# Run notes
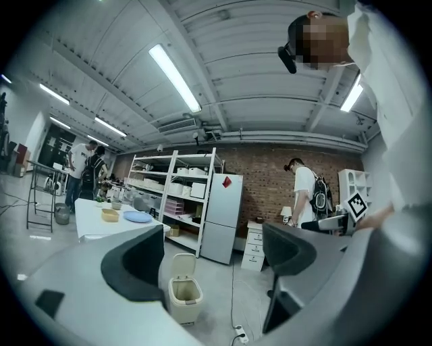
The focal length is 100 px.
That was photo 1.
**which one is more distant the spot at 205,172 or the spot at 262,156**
the spot at 262,156

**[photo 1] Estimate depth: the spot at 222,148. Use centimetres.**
approximately 261cm

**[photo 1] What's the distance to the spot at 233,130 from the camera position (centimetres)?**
approximately 261cm

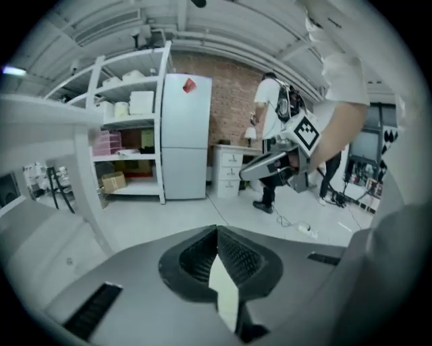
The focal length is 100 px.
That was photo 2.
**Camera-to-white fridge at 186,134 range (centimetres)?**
approximately 106cm

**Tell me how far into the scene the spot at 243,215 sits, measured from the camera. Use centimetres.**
approximately 112cm

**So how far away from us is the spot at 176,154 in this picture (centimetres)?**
approximately 110cm

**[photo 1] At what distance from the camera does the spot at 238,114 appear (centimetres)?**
approximately 204cm

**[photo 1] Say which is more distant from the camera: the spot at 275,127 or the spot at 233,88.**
the spot at 275,127

